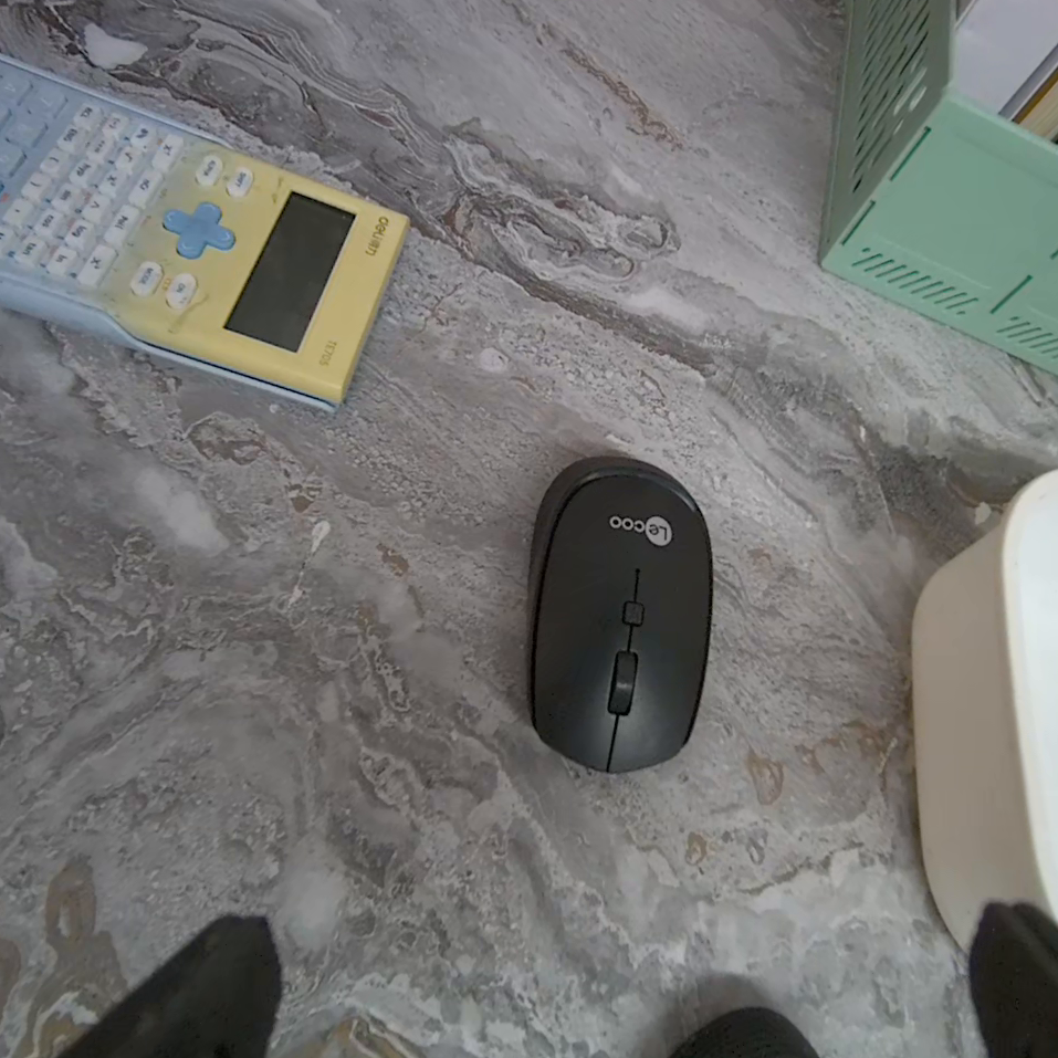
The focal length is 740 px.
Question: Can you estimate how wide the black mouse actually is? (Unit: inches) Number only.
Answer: 2.2

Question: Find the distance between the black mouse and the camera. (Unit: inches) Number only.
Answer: 8.9

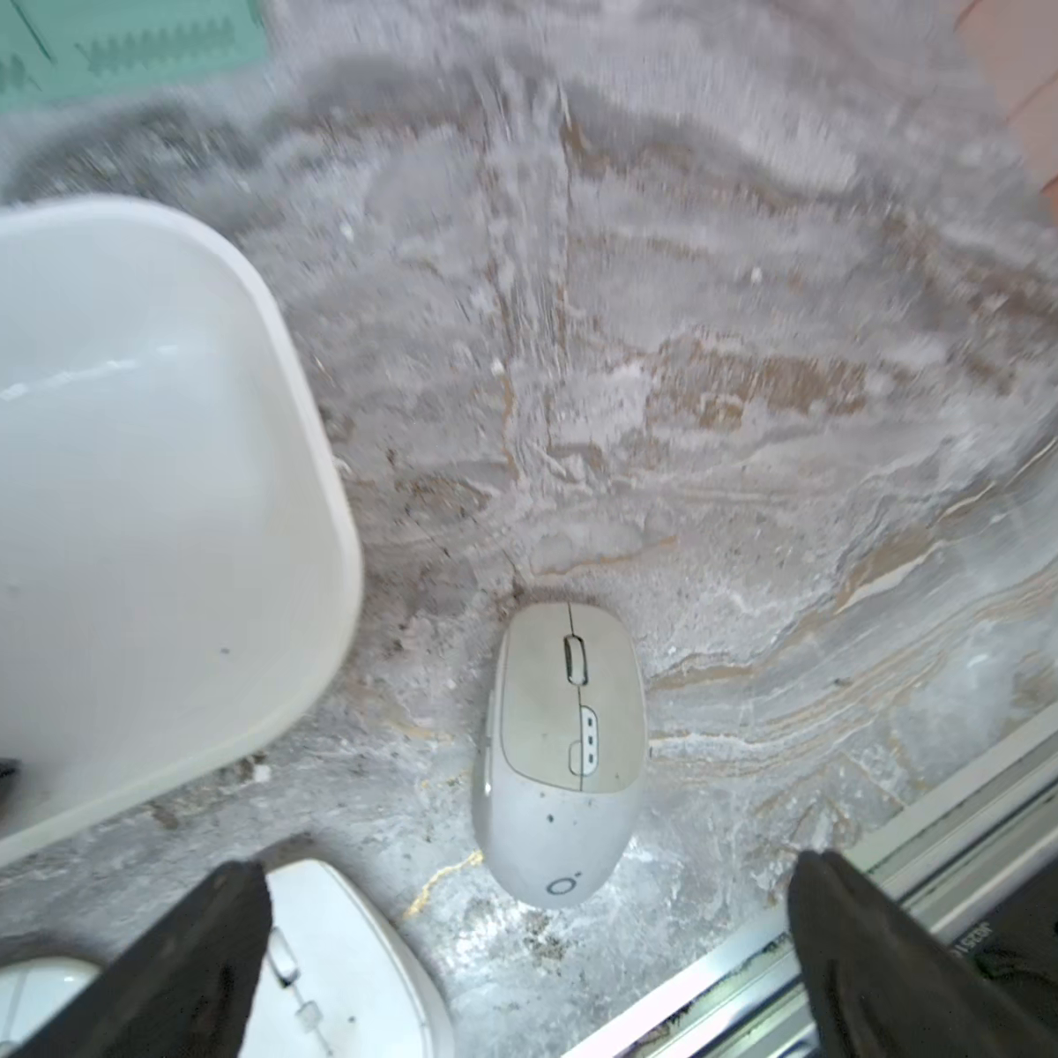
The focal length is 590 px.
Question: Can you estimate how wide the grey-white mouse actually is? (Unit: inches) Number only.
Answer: 2.4

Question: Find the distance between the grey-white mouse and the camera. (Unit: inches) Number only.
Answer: 8.2

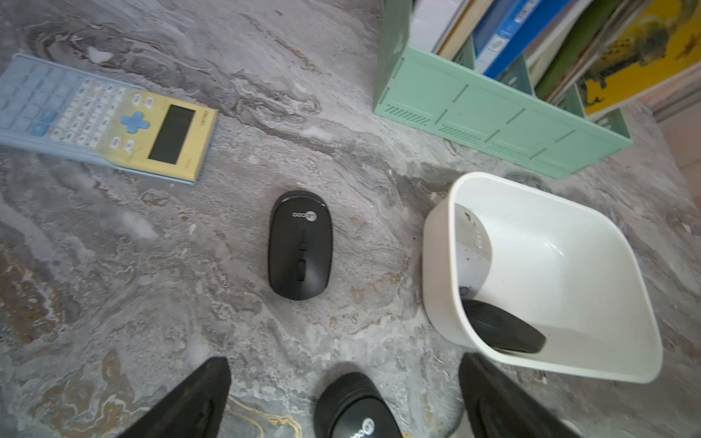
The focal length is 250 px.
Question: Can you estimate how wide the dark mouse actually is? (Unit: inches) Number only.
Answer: 2.1

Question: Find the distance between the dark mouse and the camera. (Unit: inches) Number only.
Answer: 8.2

